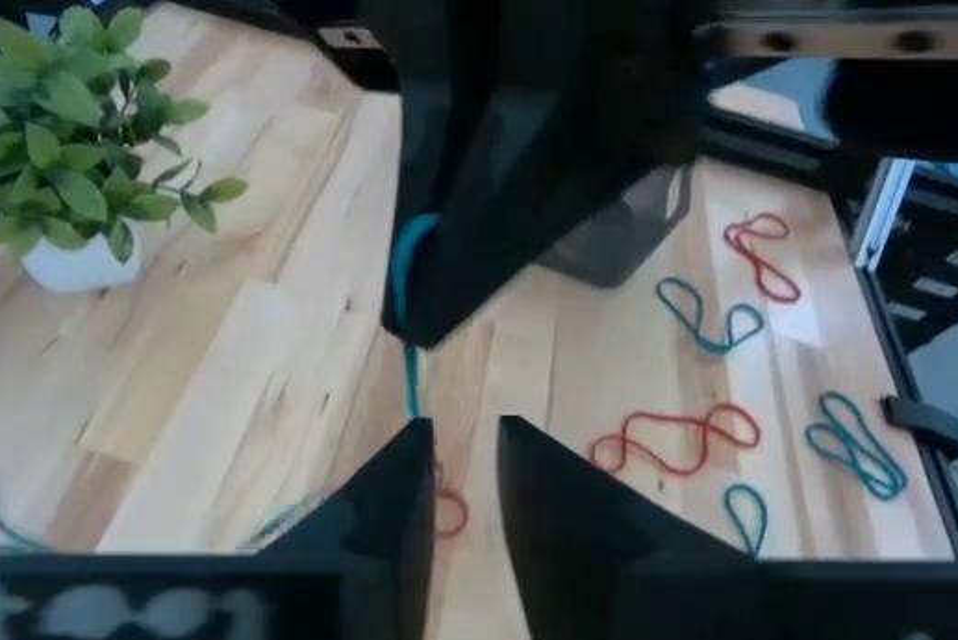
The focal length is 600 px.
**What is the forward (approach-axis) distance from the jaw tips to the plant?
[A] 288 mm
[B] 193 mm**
B

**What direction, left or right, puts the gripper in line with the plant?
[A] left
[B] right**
A

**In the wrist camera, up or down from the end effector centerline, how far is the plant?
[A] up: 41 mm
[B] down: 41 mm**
A

